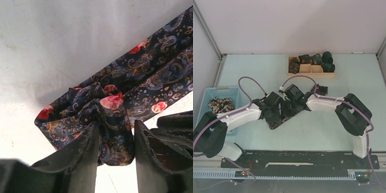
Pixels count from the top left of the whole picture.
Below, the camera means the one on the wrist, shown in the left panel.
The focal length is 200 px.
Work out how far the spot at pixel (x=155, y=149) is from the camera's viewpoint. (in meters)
0.085

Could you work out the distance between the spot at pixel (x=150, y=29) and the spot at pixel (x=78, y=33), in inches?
2.0

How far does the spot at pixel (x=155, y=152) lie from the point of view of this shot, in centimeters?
8.2

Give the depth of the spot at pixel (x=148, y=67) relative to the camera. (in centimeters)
15.1

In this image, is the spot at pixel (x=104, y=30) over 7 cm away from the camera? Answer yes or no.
yes

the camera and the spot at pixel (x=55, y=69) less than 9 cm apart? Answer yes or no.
no

